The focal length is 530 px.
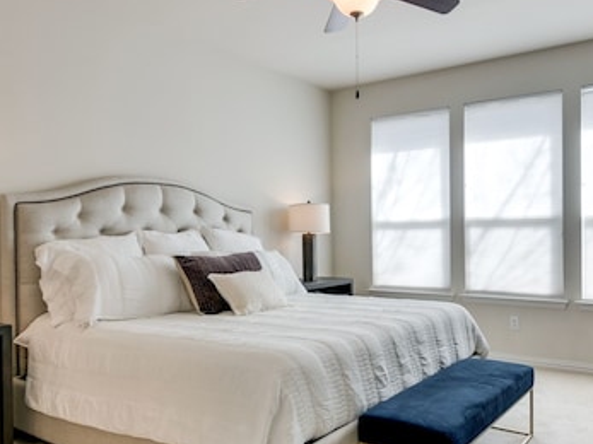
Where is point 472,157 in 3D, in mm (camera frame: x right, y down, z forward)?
(1610, -580, 4666)

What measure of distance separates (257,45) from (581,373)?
372 centimetres

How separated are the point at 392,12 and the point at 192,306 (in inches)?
93.8

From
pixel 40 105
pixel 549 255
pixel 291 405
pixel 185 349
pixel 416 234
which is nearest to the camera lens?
pixel 291 405

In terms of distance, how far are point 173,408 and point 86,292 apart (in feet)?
3.38

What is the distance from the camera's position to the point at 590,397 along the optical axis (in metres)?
3.41

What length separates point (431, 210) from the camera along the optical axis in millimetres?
4940

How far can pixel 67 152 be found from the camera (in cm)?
360

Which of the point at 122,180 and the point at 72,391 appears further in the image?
the point at 122,180

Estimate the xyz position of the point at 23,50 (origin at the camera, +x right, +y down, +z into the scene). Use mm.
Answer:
(-1613, -1022, 3410)

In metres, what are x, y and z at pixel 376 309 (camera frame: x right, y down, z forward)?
(0.48, 0.52, 3.08)

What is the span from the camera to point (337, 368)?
2.16 m

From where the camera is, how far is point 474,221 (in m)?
4.66

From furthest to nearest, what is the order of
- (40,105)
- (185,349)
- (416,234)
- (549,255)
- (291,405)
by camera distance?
(416,234) → (549,255) → (40,105) → (185,349) → (291,405)

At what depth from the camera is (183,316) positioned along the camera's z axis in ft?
10.3

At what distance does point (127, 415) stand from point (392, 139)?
12.2 ft

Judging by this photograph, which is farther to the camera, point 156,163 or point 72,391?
point 156,163

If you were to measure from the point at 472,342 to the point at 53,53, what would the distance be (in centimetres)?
319

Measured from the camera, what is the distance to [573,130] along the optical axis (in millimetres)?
4097

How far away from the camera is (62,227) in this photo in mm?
3420

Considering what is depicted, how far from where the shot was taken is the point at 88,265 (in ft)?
9.83

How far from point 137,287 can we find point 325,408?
1.54 m

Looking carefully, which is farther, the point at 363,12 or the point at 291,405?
the point at 363,12
